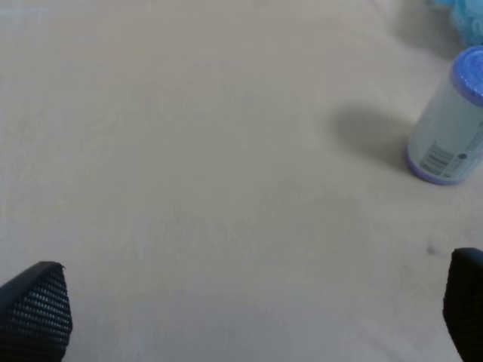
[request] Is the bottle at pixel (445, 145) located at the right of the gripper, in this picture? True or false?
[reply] True
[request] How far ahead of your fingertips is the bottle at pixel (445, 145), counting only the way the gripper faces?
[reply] 0.268 m
